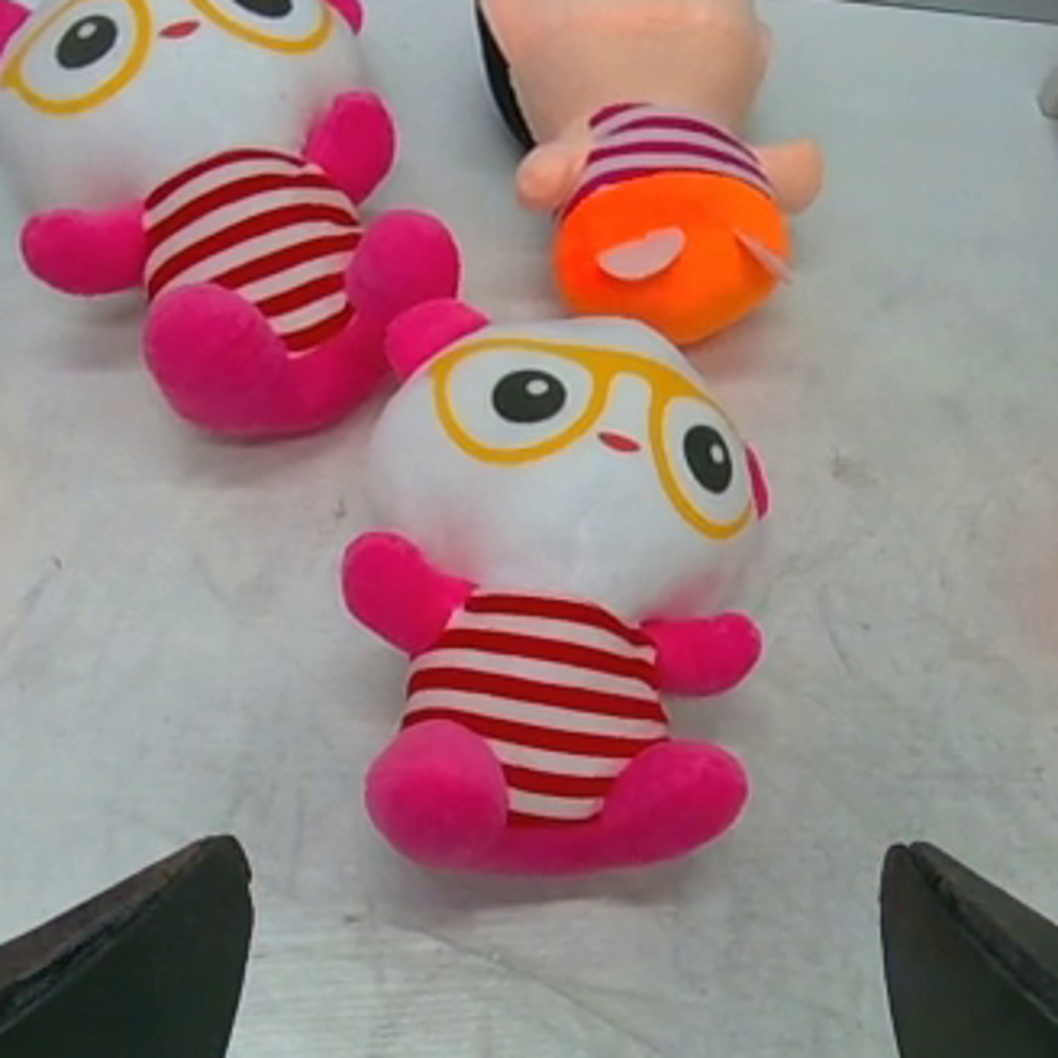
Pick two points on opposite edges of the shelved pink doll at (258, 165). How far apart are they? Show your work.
Real size: about 13.4 cm
Endpoints: (23, 258), (389, 114)
Size in the image = sqrt((389 - 23)^2 + (258 - 114)^2) = 393 px
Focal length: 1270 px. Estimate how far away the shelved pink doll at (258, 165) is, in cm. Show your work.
Depth = focal length * real size / size in the image = 1270 * 13.4 / 393 = 43.3 cm
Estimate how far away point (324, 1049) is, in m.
0.380
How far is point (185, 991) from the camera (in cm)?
12.6
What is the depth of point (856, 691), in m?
0.454
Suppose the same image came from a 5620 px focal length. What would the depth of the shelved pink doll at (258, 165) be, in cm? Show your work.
Depth = focal length * real size / size in the image = 5620 * 13.4 / 393 = 191.6 cm
